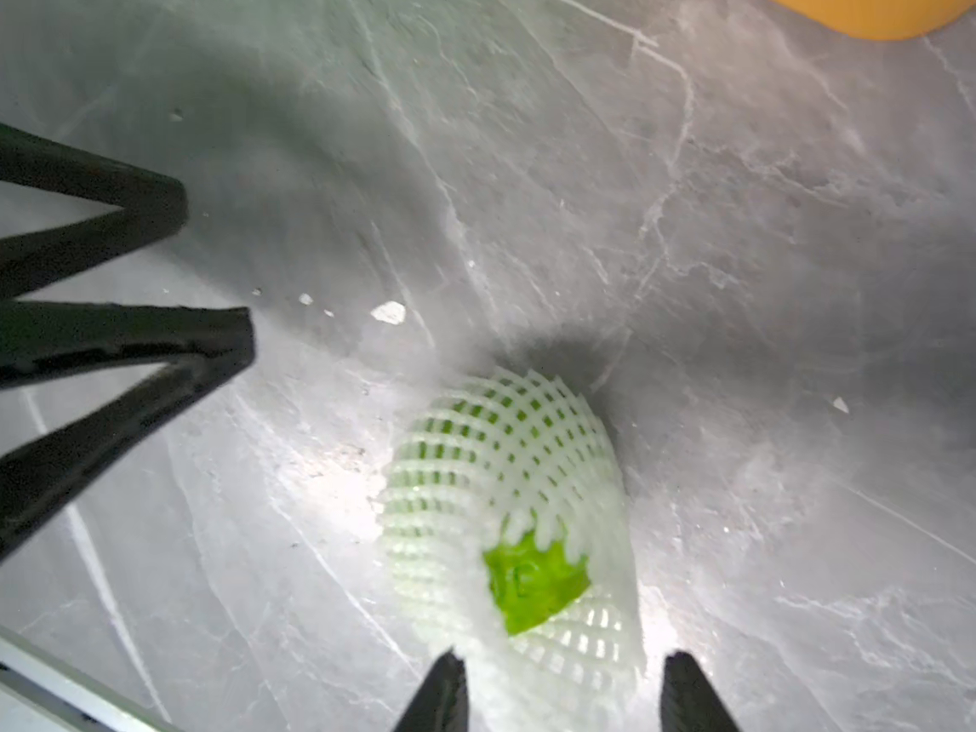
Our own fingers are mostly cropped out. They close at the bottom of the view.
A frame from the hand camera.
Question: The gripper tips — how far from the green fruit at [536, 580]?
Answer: 0.070 meters

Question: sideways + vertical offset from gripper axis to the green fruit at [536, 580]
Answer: left 0.004 meters, down 0.038 meters

